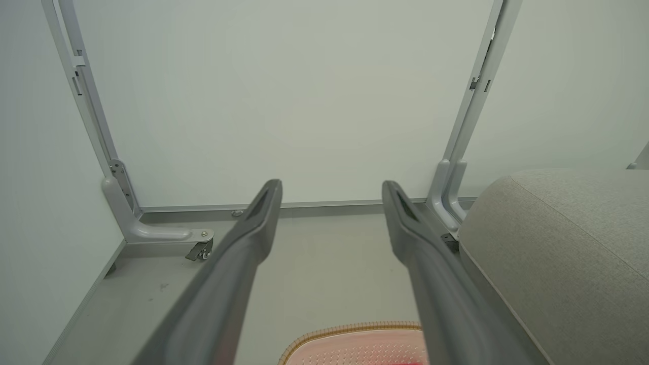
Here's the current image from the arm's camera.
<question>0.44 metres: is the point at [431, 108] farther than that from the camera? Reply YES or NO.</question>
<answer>YES</answer>
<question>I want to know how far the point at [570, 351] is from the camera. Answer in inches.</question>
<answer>It's about 14.4 inches away.</answer>
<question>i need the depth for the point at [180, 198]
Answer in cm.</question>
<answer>Depth: 69.9 centimetres.</answer>
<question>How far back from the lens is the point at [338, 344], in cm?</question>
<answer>Somewhere near 39.5 centimetres.</answer>
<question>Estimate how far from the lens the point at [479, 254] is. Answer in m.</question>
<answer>I'd say 0.570 metres.</answer>
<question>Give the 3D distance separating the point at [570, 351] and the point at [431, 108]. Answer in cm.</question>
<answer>Around 58.3 centimetres, point to point.</answer>
